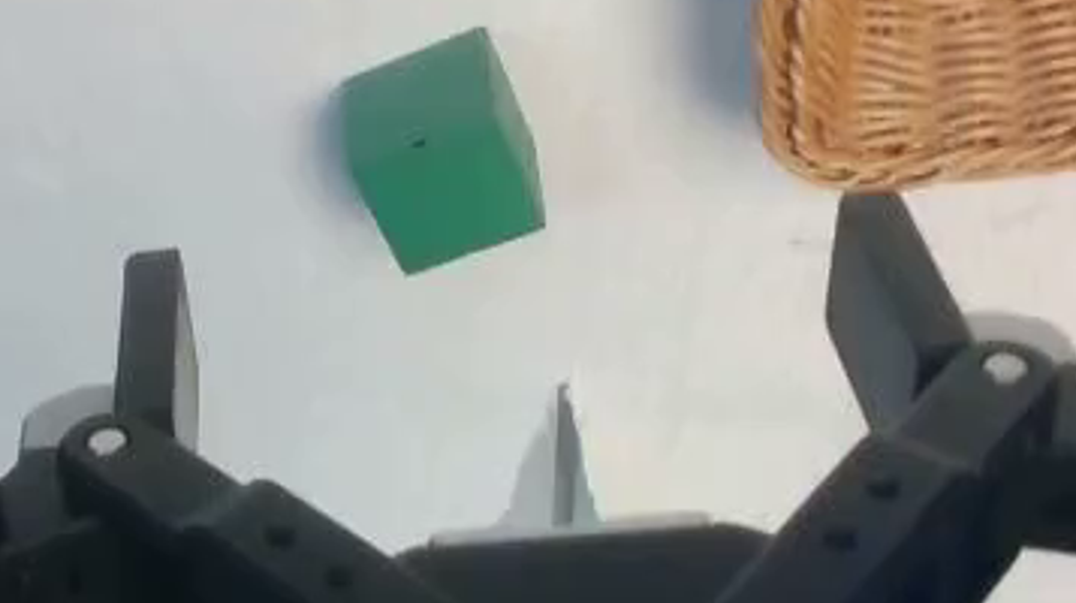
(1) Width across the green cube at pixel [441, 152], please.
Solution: 0.061 meters.
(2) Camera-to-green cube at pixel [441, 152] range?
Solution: 0.568 meters.
